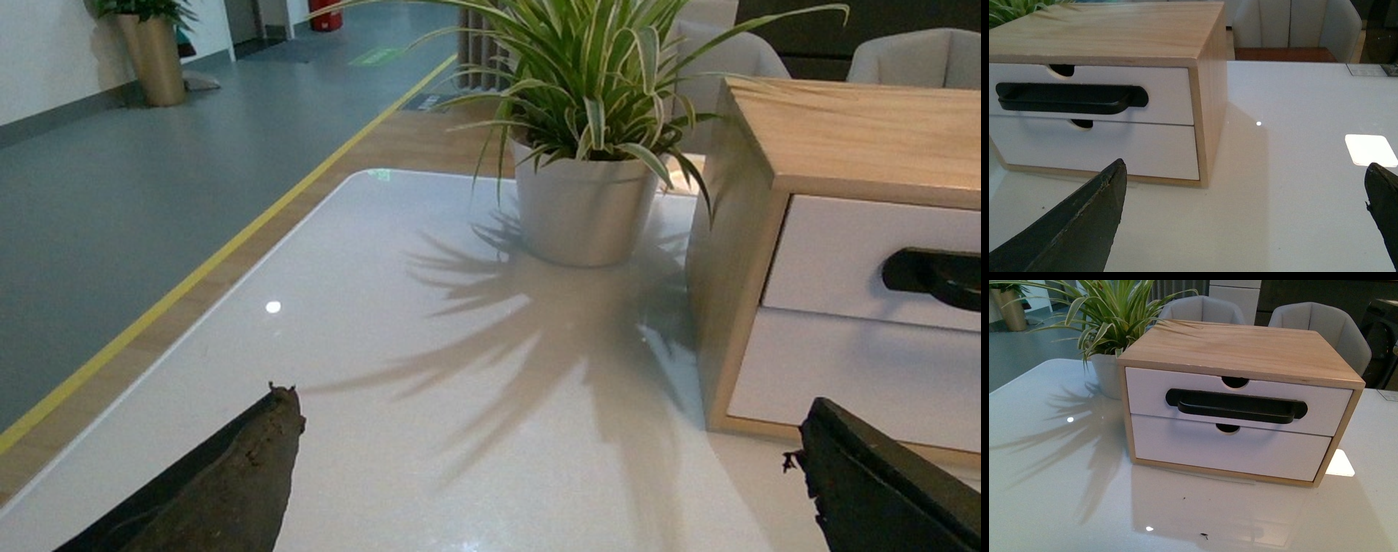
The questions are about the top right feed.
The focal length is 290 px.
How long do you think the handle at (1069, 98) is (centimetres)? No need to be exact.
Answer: around 19 centimetres
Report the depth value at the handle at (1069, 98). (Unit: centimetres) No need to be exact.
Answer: around 34 centimetres
